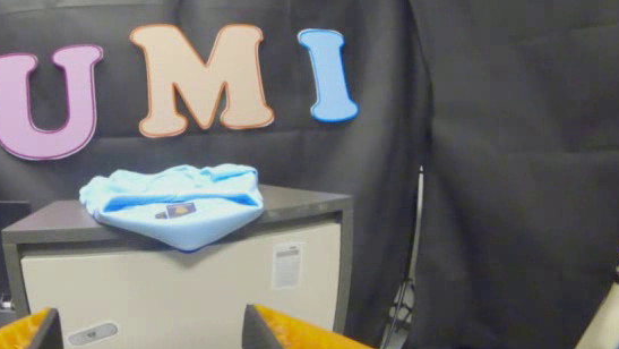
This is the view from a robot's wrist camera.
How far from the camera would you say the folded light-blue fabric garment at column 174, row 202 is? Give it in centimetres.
33.7 centimetres.
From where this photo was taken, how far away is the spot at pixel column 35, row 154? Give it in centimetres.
64.2 centimetres.
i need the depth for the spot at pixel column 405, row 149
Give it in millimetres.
1105 millimetres.
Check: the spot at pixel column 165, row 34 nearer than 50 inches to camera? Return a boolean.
True
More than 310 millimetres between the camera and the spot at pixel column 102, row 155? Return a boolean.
True
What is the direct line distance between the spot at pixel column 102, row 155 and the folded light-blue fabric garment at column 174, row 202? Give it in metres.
0.499 metres.
